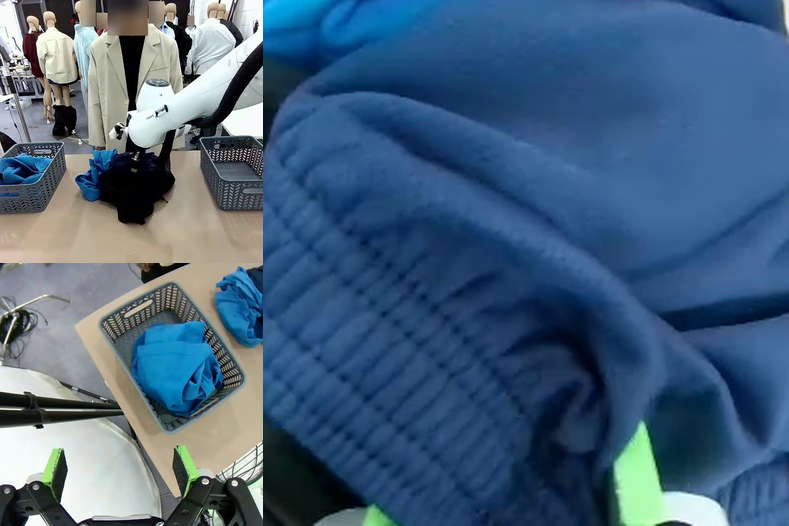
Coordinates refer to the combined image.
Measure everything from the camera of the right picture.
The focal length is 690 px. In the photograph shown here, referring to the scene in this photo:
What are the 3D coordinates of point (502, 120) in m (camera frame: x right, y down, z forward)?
(-0.004, -0.026, 0.124)

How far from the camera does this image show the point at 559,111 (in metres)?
0.12

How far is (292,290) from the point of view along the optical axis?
11.2 centimetres

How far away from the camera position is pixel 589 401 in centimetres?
12.3

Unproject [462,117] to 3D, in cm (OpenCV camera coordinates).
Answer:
(-1.1, -2.5, 11.7)

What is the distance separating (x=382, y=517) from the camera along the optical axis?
115 millimetres

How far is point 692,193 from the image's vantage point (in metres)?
0.13

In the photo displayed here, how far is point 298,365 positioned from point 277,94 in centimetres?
6.0

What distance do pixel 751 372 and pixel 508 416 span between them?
0.05m

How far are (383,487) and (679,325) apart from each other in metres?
0.06

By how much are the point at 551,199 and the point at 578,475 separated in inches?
2.00

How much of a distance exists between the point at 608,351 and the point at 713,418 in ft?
0.10

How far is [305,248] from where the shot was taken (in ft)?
0.37

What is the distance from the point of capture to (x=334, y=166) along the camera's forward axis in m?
0.11

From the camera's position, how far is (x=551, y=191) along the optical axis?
0.12m

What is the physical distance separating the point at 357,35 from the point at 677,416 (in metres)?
0.10

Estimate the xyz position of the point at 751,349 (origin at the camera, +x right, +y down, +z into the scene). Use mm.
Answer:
(45, 17, 134)

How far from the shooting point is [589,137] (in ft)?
0.41
